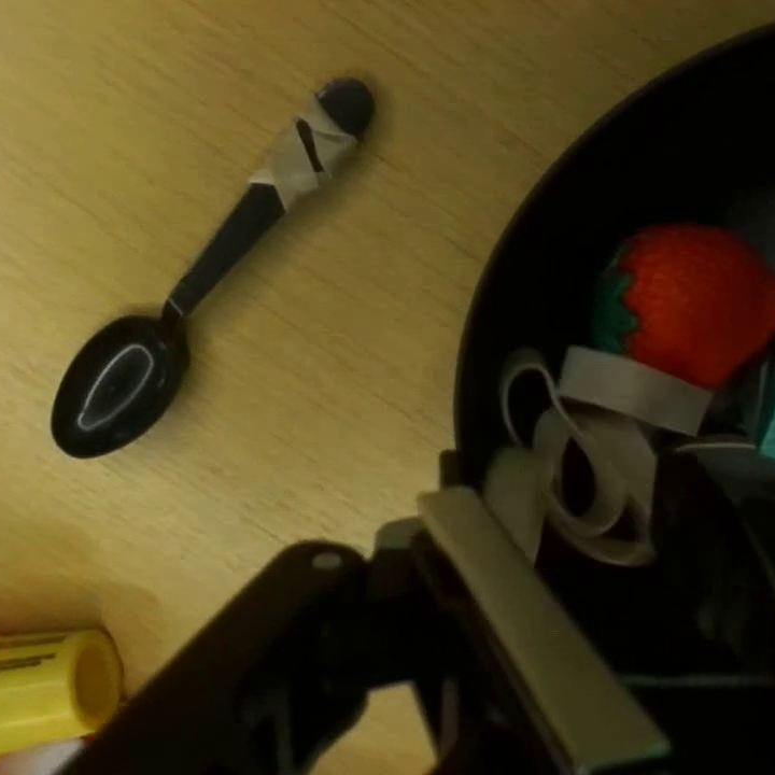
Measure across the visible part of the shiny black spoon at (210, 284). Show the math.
Real span ≈ 15.3 cm
Endpoints: (61, 447), (374, 107)
Span in pixels = sqrt((374 - 61)^2 + (447 - 107)^2) = 462 px
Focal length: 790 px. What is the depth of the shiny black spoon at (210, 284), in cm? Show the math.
Distance = focal length * real span / span in pixels = 790 * 15.3 / 462 = 26.2 cm
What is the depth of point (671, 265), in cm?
19.3
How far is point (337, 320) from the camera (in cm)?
25.6
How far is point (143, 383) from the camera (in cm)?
26.1
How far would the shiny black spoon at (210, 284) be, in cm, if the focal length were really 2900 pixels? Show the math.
Distance = focal length * real span / span in pixels = 2900 * 15.3 / 462 = 96.0 cm
